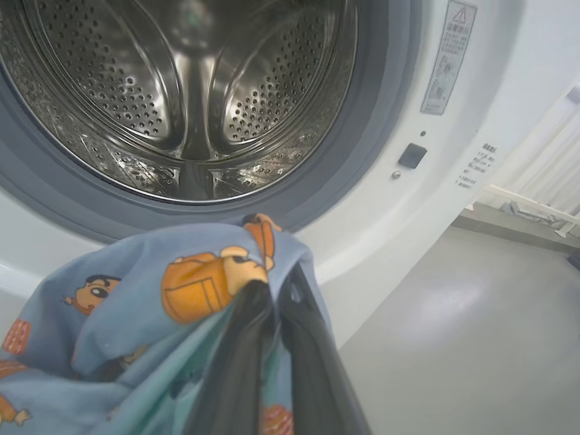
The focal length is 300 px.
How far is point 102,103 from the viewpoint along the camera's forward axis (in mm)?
432

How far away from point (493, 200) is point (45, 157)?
5.781 feet

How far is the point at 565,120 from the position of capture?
1.219m

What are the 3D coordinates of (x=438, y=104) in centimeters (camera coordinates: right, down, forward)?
(12.2, -9.3, 24.3)

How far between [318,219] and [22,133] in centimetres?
24.9

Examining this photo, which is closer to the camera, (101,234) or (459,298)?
(101,234)

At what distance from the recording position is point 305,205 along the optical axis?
0.944 ft

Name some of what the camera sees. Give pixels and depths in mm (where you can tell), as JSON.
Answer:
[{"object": "drum", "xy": [188, 90], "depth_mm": 484}, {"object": "clothes", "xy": [139, 302]}]

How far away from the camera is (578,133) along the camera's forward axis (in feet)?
4.175

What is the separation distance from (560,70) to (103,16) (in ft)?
1.664

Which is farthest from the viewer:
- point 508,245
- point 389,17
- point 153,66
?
point 508,245

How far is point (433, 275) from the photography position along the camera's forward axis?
1001 mm

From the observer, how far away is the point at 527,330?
961mm

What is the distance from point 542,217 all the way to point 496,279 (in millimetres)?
786

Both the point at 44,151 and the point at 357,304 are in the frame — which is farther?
the point at 357,304

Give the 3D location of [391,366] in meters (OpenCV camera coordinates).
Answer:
(0.221, 0.325, 0.658)

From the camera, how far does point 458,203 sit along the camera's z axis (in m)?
0.313

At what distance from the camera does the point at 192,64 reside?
0.461 m
